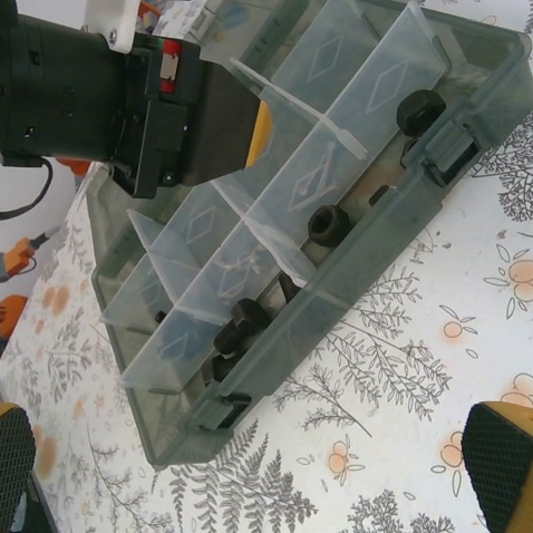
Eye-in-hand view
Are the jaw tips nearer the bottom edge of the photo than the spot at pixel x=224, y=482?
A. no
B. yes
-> A.
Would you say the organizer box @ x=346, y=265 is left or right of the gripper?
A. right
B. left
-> A.
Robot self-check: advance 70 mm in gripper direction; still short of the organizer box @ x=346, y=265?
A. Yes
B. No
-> A.
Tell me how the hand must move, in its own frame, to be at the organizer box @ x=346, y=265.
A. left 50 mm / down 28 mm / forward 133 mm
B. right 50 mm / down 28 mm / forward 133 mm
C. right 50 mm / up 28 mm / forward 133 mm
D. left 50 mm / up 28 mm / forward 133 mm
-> B.
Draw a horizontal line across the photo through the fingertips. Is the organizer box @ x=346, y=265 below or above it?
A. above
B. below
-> A.
